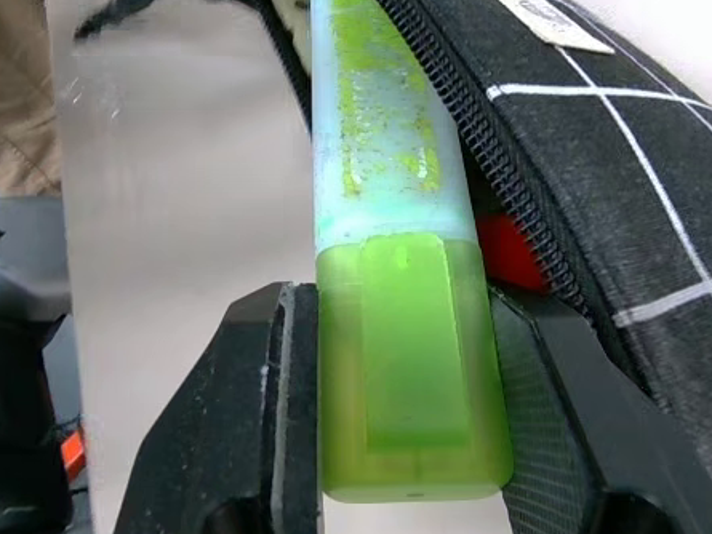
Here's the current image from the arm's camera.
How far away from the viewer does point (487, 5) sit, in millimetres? 126 mm
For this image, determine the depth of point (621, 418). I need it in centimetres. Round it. 7 cm
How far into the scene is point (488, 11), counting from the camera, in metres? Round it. 0.12 m
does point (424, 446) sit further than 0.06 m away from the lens yes
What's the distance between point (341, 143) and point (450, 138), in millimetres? 18 mm
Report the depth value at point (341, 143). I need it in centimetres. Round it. 10 cm
